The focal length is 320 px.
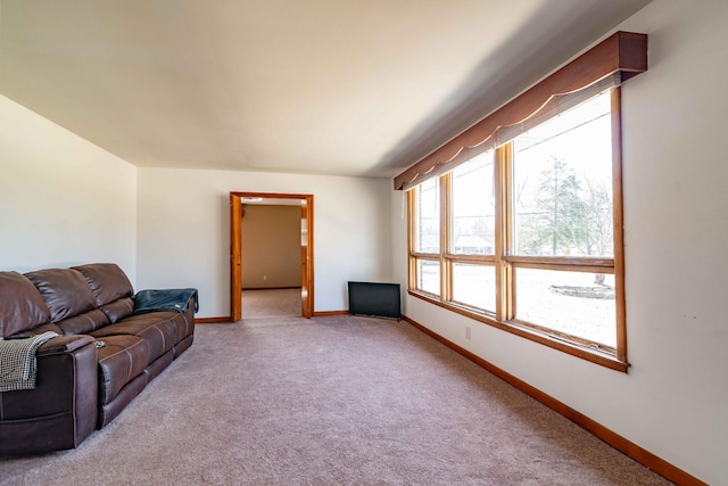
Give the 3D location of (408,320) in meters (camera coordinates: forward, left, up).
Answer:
(4.76, -0.67, -1.15)

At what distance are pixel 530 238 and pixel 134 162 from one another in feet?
16.4

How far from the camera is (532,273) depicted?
8.38ft

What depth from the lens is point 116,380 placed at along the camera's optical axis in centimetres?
204

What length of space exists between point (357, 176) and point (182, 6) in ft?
12.9

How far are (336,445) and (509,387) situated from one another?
150 cm

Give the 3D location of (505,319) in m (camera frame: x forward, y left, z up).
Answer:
(2.76, -1.22, -0.66)

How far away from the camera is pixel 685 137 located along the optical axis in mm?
1485

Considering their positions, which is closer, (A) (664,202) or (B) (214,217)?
(A) (664,202)

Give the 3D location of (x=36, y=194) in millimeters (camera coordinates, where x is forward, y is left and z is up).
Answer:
(2844, 2910, 435)

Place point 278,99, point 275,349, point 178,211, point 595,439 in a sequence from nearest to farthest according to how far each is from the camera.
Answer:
point 595,439
point 278,99
point 275,349
point 178,211

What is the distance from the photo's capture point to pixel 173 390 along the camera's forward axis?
254 centimetres

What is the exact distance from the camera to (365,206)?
5.45 metres

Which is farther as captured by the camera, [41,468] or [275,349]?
[275,349]

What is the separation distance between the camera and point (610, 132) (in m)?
1.86

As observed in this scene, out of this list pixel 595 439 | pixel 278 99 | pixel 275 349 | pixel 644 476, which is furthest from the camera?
pixel 275 349

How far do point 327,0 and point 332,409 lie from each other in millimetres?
2439

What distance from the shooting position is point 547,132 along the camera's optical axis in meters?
2.38

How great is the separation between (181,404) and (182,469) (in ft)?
2.60

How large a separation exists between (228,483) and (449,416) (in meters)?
1.37

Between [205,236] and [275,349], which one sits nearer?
[275,349]

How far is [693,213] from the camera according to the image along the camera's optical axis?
1461 mm

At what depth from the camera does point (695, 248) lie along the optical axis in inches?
57.3
